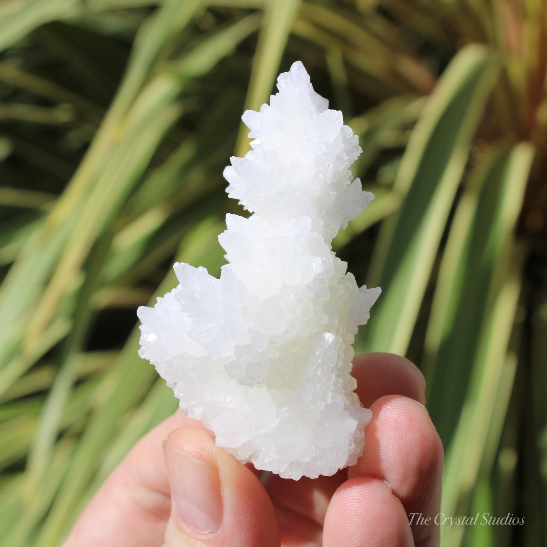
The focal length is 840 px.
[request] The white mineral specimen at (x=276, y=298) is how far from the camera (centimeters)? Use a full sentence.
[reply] In this image, the depth of the white mineral specimen at (x=276, y=298) is roughly 14.1 cm.
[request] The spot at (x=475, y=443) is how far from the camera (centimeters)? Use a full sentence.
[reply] In this image, the depth of the spot at (x=475, y=443) is roughly 18.5 cm.
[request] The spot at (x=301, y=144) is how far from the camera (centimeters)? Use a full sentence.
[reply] In this image, the depth of the spot at (x=301, y=144) is roughly 14.4 cm.
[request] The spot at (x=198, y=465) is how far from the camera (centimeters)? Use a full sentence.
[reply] In this image, the depth of the spot at (x=198, y=465) is roughly 14.4 cm.
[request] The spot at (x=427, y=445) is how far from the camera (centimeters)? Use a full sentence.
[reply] In this image, the depth of the spot at (x=427, y=445) is roughly 14.4 cm.
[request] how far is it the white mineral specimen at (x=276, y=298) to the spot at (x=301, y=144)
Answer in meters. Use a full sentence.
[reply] A straight line from the white mineral specimen at (x=276, y=298) to the spot at (x=301, y=144) would be 0.027 m long.
